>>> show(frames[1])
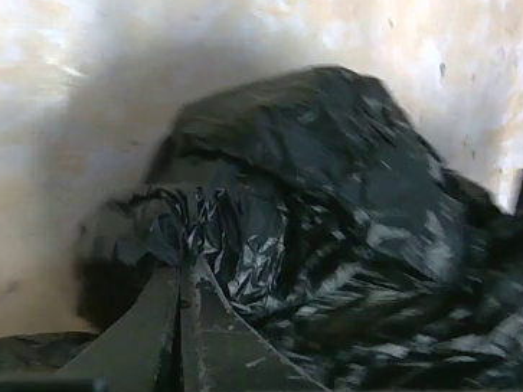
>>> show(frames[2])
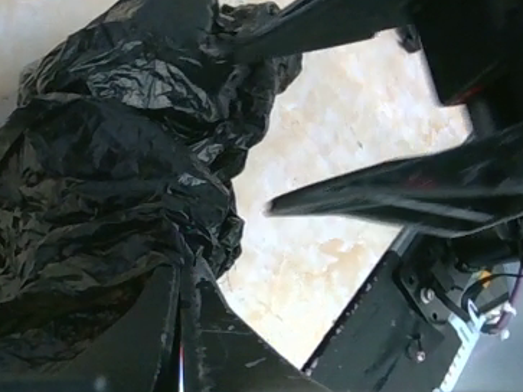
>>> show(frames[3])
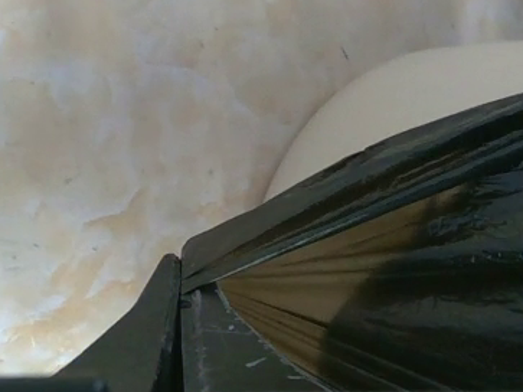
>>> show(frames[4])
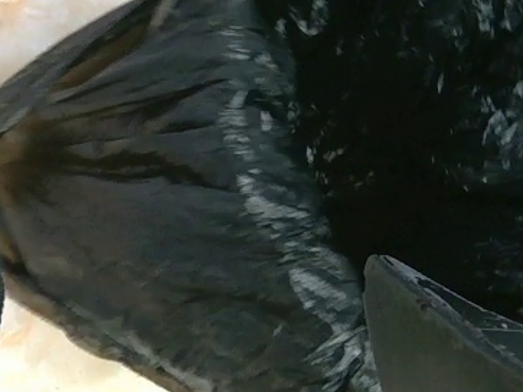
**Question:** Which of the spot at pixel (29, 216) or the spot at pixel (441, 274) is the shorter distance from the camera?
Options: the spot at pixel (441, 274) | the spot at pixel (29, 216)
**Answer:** the spot at pixel (29, 216)

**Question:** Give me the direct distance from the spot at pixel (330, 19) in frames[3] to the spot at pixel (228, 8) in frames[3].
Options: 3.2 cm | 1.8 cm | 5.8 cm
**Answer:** 5.8 cm

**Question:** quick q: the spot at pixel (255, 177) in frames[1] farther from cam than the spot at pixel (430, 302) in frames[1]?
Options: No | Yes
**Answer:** No

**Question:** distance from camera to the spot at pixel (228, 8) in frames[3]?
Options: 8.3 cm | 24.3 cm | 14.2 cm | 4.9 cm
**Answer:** 24.3 cm

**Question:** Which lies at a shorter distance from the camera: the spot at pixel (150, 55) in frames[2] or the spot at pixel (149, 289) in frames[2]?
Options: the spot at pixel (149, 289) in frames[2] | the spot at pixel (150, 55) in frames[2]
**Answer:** the spot at pixel (149, 289) in frames[2]

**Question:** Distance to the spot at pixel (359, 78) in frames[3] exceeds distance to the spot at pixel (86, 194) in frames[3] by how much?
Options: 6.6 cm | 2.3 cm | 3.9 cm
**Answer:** 6.6 cm

